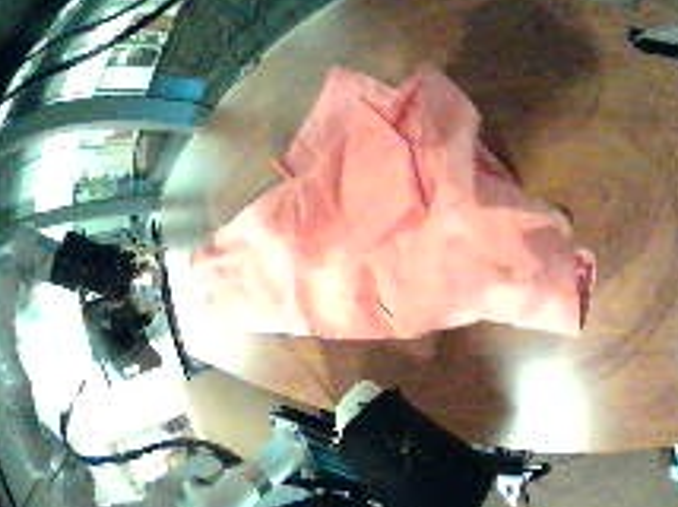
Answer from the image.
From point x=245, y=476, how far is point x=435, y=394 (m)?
Around 0.482 metres, point to point.
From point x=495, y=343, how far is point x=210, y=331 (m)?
Around 0.640 metres, point to point.
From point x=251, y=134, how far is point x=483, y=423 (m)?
Around 0.521 metres, point to point.
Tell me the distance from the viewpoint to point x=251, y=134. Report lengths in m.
Depth: 0.388 metres.
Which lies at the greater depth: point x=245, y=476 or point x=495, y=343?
Point x=245, y=476, by depth.
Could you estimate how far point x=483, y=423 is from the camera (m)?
It's about 0.176 metres away.
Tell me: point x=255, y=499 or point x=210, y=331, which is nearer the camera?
Point x=255, y=499 is closest.
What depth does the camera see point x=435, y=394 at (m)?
0.212 metres or so.
